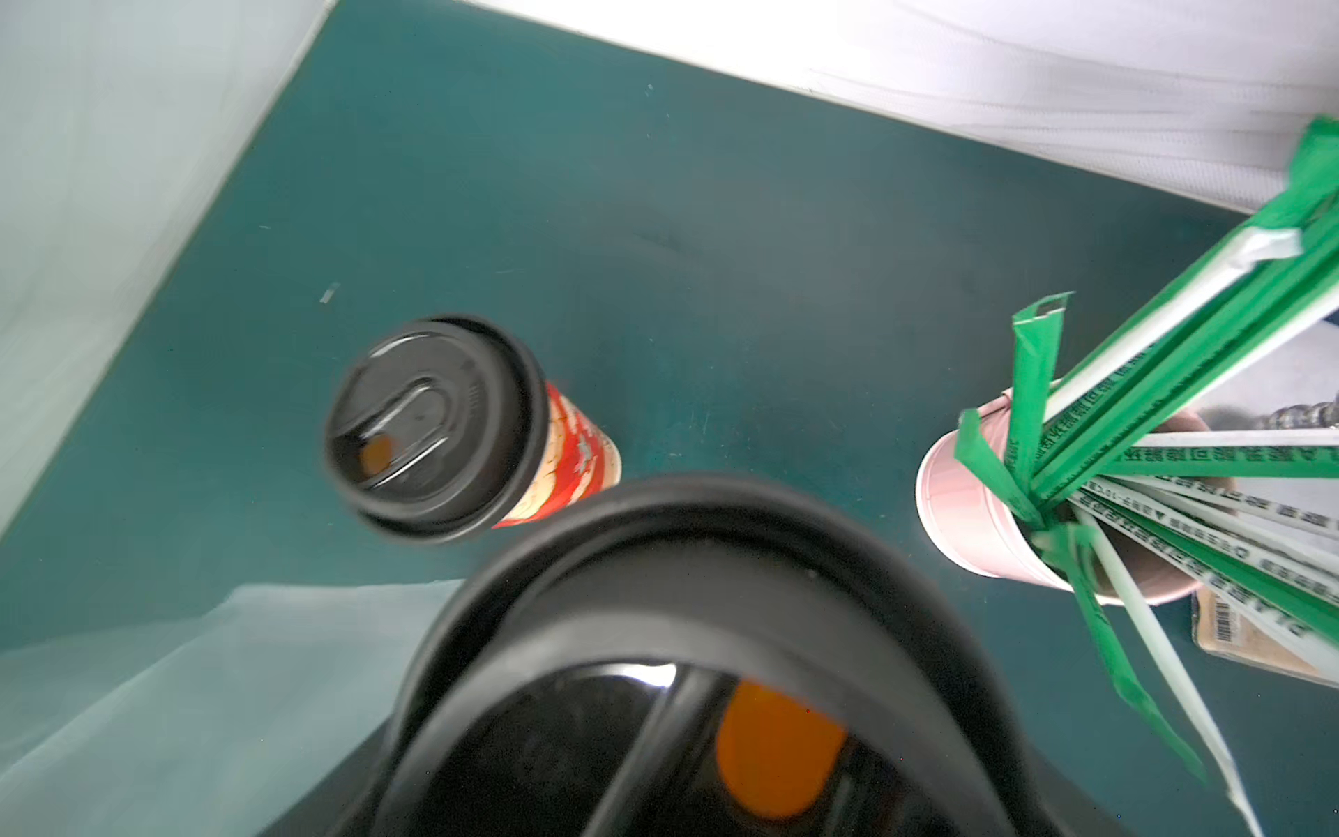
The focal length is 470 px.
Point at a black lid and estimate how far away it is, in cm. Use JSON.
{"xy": [439, 413], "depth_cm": 17.5}
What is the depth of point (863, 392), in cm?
34.3
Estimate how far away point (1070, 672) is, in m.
0.290
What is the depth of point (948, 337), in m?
0.345
